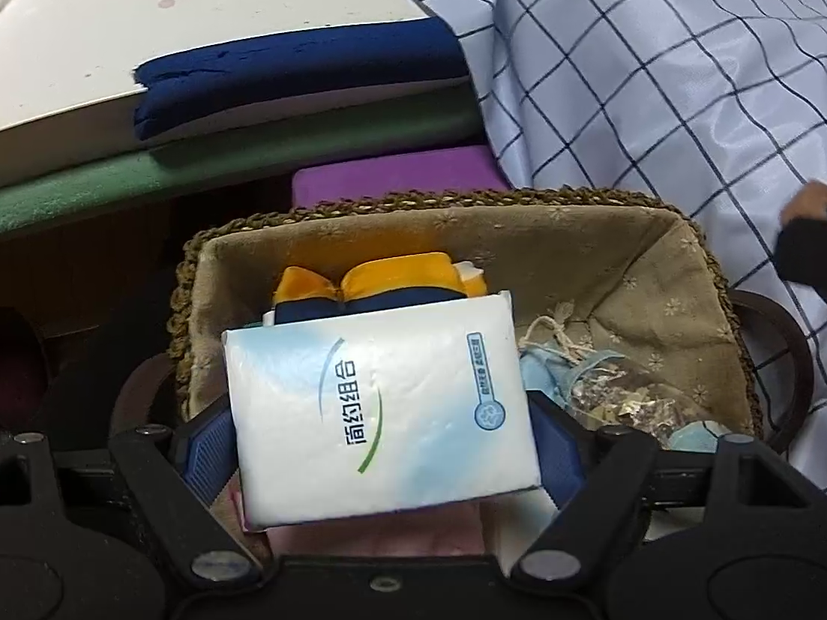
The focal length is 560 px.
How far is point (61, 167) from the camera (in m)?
0.29
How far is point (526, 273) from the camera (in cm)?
25.3
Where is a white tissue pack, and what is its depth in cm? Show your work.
Position in the image: (385, 409)
Endpoints: (236, 431), (524, 391)
Apparent size = √((524 − 236)² + (431 − 391)²) = 291 px
Real size ≈ 6.7 cm
Distance from the camera = focal length × real size / apparent size = 560 × 6.7 / 291 = 12.9 cm
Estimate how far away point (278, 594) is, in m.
0.06
